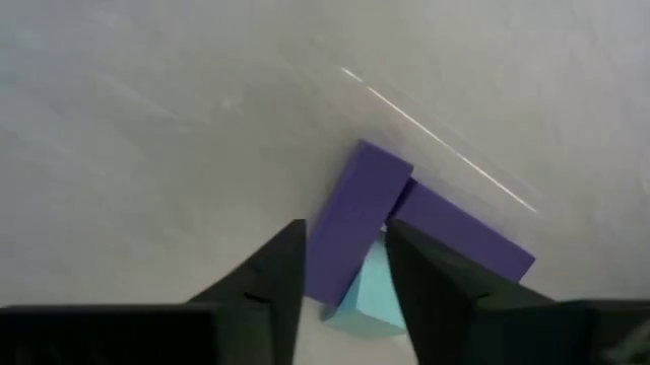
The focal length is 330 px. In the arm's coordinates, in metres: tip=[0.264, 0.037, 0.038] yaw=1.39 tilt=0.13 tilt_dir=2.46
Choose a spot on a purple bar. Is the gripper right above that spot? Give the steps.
Purple bar: at (352, 220)
Where the gripper would land: (342, 200)
Offset right in the image ≈ 0.005 m
Offset up in the image ≈ -0.009 m
Image right, in the arm's axes = (cos(yaw), sin(yaw)) = (cos(1.39), sin(1.39)) = (0.180, 0.984)
Image up, in the arm's axes = (-sin(yaw), cos(yaw)) = (-0.984, 0.180)
Move = offset right × image right + offset up × image up = 0.005 × (0.180, 0.984) + (-0.009) × (-0.984, 0.180) = (0.010, 0.003) m
New position = tip + move = (0.264, 0.037) + (0.010, 0.003) = (0.274, 0.040) m
Distance to move = √(0.010² + 0.003²) = 0.010 m
Lined up (within 0.02 m)? 0.010 < 0.02, so yes
